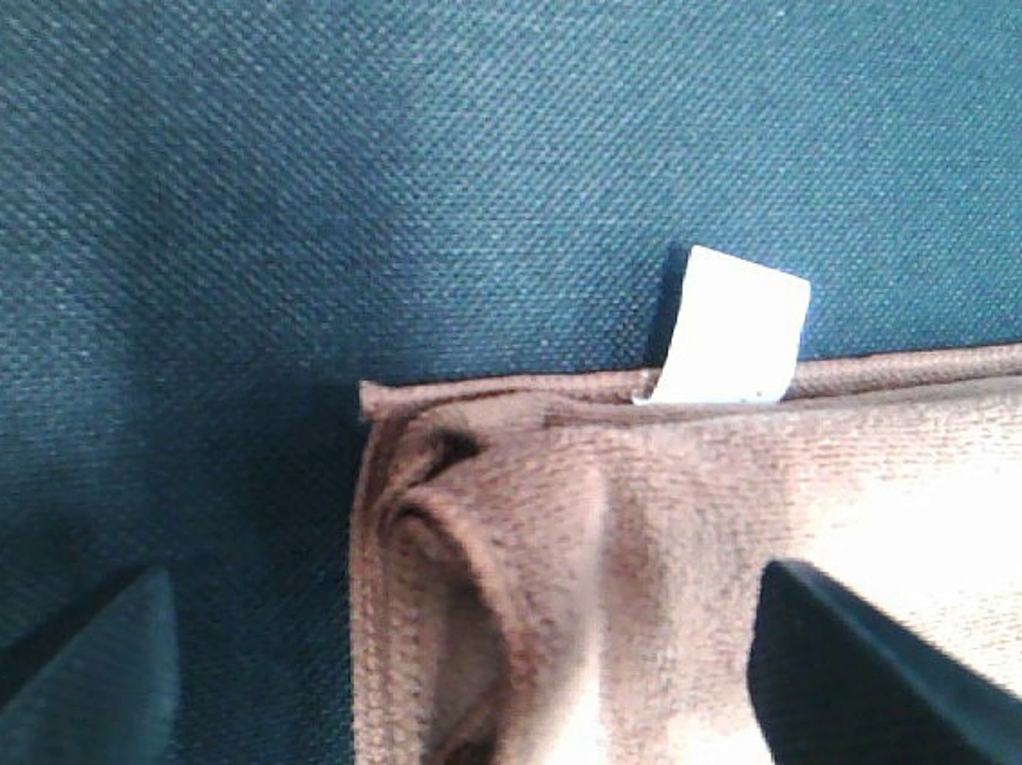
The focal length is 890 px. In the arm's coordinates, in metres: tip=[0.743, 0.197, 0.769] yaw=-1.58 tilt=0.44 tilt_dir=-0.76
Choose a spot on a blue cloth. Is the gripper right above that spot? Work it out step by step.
Blue cloth: pixel (181, 217)
Spot straight below the gripper: (444, 609)
Gap right in the image ≈ -0.036 m
Gap up in the image ≈ 0.058 m
Image right, in the arm's axes = (cos(yaw), sin(yaw)) = (cos(-1.58), sin(-1.58)) = (-0.009, -1.000)
Image up, in the arm's axes = (-sin(yaw), cos(yaw)) = (1.000, -0.009)
Move = gap right × image right + gap up × image up = -0.036 × (-0.009, -1.000) + 0.058 × (1.000, -0.009) = (0.058, 0.035) m
New position = tip + move = (0.743, 0.197) + (0.058, 0.035) = (0.801, 0.232) m
Length of the move = √(0.058² + 0.035²) = 0.068 m
Lined up (within 0.02 m)? 0.068 ≥ 0.02, so no
